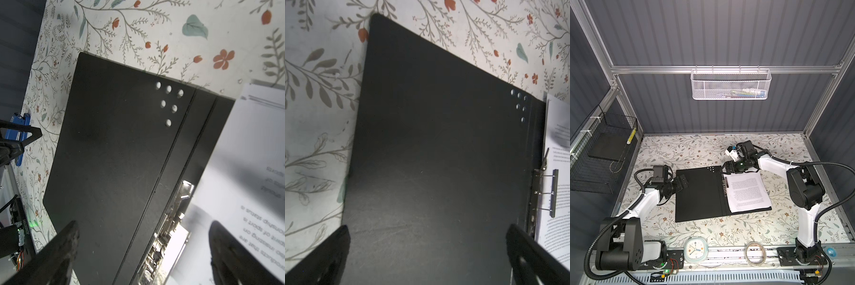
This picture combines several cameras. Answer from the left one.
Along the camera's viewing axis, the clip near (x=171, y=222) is 0.16 m out.
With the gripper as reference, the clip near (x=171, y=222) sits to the right.
